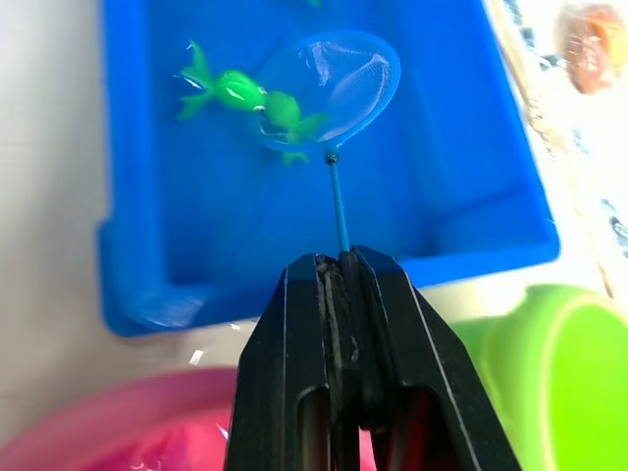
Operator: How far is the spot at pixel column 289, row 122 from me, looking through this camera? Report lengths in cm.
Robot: About 18.3 centimetres
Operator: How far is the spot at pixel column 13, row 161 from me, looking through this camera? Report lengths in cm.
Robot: About 15.1 centimetres
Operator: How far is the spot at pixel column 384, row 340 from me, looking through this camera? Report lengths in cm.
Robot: About 6.2 centimetres
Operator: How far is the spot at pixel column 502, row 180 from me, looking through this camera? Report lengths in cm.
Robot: About 20.2 centimetres
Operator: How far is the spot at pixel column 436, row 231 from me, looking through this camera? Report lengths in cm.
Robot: About 22.8 centimetres
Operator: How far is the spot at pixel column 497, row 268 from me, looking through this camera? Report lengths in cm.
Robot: About 16.4 centimetres
